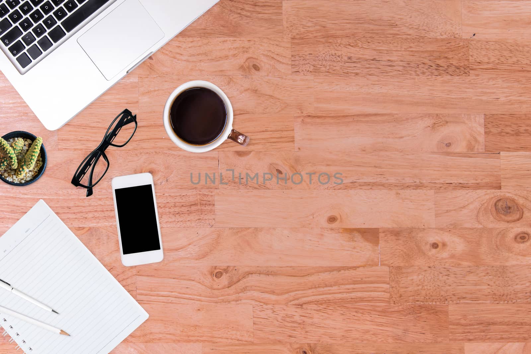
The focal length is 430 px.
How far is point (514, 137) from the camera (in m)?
0.614
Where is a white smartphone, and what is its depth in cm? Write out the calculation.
Position in the image: (137, 220)
Edge pixels: (131, 175), (143, 263)
Apparent size = sqrt((143 - 131)^2 + (263 - 175)^2) = 89 px
Real size: about 12.2 cm
Depth = focal length * real size / apparent size = 430 * 12.2 / 89 = 58.9 cm
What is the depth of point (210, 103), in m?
0.560
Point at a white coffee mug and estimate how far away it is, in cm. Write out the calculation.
Position in the image: (221, 136)
Edge pixels: (168, 98), (246, 145)
Apparent size = sqrt((246 - 168)^2 + (145 - 98)^2) = 91 px
Real size: about 11.4 cm
Depth = focal length * real size / apparent size = 430 * 11.4 / 91 = 53.9 cm
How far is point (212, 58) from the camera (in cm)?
60.1
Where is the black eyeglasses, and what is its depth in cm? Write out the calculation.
Position in the image: (94, 158)
Edge pixels: (80, 185), (132, 113)
Apparent size = sqrt((132 - 80)^2 + (185 - 113)^2) = 89 px
Real size: about 12.2 cm
Depth = focal length * real size / apparent size = 430 * 12.2 / 89 = 58.9 cm
